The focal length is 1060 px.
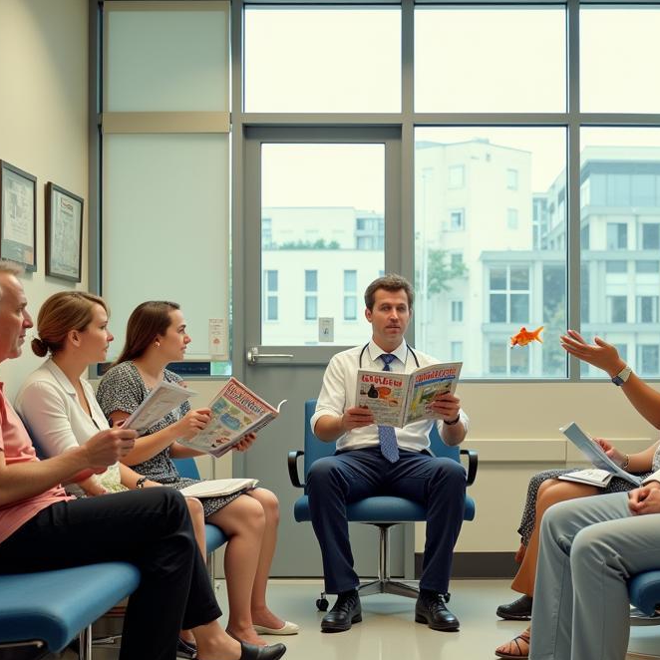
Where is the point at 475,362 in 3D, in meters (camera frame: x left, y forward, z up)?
(-0.76, 5.52, -0.17)

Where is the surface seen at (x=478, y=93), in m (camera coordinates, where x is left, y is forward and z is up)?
(-0.78, 5.60, 1.24)

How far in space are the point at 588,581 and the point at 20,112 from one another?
9.99ft

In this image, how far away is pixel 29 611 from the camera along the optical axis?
2.28m

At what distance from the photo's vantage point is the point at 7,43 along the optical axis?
14.2 ft

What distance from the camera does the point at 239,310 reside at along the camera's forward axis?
220 inches

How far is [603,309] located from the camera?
552 cm

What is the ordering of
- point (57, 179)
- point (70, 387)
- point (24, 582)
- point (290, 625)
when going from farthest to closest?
point (57, 179)
point (290, 625)
point (70, 387)
point (24, 582)

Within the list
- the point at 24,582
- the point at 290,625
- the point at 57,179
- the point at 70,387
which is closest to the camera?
the point at 24,582

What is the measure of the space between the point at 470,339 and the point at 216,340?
1327 mm

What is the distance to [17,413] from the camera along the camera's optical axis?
132 inches

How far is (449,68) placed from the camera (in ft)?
18.4

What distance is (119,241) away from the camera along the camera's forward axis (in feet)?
18.5

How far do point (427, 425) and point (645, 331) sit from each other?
59.9 inches

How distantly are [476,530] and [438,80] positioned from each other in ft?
7.74

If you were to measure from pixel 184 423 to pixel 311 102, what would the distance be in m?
2.48

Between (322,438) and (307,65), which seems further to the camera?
(307,65)

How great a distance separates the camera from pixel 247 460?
5540 mm

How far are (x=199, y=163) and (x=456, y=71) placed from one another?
1427 mm

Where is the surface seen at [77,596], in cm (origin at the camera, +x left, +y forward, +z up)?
(58, 244, -62)

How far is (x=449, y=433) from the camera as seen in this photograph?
462 cm

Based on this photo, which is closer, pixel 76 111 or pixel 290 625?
pixel 290 625
